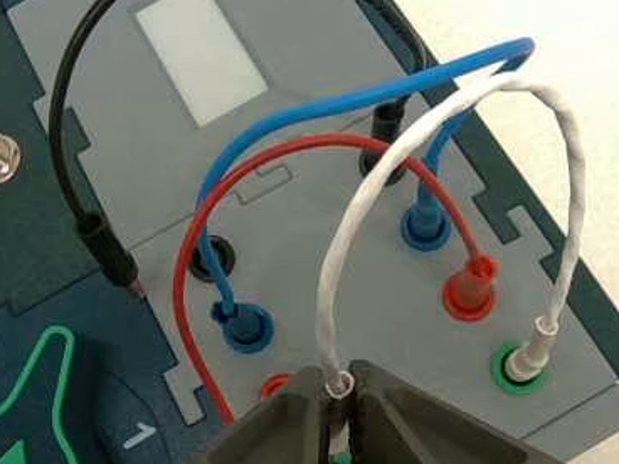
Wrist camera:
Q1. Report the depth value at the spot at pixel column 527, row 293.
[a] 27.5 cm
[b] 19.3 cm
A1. b

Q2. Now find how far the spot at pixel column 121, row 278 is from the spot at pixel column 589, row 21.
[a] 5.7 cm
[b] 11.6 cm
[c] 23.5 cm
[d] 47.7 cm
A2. c

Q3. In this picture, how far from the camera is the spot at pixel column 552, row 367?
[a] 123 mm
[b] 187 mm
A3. b

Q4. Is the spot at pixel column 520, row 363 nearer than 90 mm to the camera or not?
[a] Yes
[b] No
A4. b

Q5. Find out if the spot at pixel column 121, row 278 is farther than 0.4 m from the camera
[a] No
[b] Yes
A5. a

